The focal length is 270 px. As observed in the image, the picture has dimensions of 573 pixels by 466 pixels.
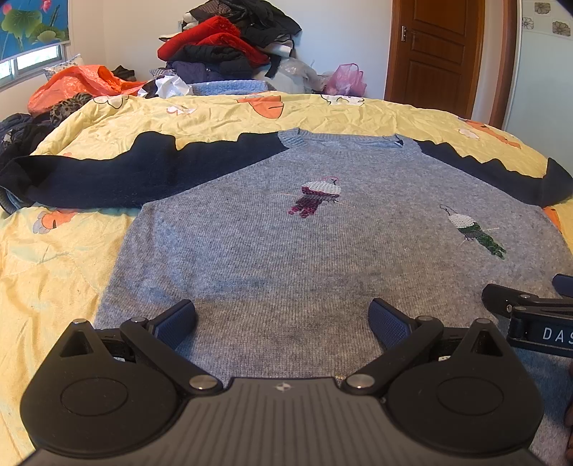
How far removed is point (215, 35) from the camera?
1174mm

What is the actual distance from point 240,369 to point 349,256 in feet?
0.327

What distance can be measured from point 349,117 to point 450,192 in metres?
0.254

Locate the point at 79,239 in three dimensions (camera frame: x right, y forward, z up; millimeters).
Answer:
(-177, 185, -1)

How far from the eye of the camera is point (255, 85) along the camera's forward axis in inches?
28.03

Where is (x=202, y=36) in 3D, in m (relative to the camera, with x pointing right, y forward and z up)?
(-0.463, 1.186, 1.183)

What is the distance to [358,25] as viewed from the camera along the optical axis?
1.582 meters

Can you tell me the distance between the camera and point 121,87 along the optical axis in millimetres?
666

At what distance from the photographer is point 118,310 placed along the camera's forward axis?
132 mm

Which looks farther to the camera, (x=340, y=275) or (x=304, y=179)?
(x=304, y=179)

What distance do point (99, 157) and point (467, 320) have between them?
1.508 feet

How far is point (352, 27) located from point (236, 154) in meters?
2.153

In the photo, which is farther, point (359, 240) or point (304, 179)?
point (304, 179)

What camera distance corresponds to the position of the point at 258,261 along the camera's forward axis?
0.552ft

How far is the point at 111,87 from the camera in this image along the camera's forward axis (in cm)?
64.1

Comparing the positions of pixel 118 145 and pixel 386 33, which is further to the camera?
pixel 386 33

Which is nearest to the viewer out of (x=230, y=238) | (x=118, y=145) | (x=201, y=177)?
(x=230, y=238)

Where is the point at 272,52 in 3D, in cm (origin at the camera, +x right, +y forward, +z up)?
(-6.2, 146.6, 123.4)

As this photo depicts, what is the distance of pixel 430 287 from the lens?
152 millimetres

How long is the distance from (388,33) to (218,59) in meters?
1.435

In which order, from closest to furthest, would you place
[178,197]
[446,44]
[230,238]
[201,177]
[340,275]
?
1. [340,275]
2. [230,238]
3. [178,197]
4. [201,177]
5. [446,44]

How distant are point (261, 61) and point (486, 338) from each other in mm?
1838

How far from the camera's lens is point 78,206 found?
0.218m
